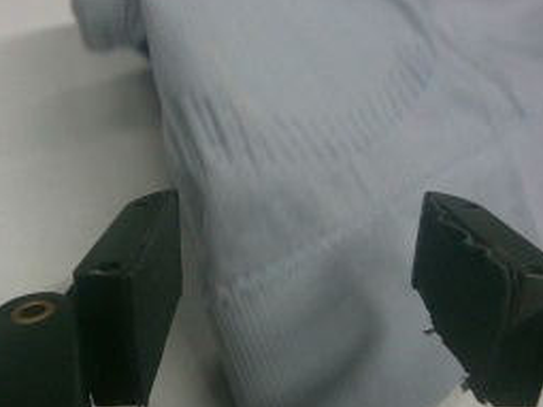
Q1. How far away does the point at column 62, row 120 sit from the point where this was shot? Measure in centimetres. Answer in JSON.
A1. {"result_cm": 17.1}

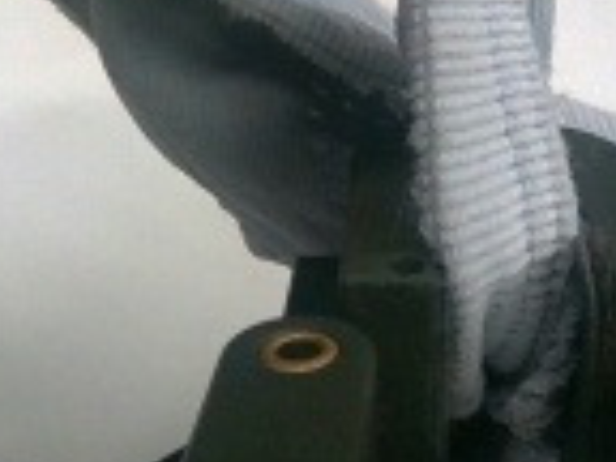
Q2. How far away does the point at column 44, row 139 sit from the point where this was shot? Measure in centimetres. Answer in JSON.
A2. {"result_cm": 34.6}

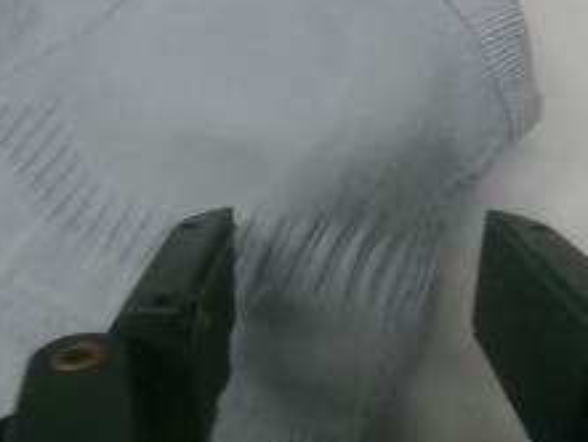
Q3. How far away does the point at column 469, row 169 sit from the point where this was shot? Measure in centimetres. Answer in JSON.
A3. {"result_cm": 14.2}

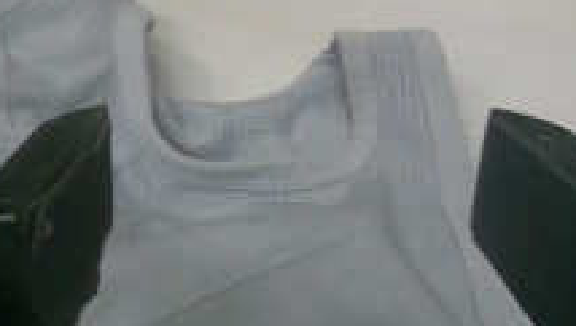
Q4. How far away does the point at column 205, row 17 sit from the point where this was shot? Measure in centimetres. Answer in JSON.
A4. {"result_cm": 34.2}

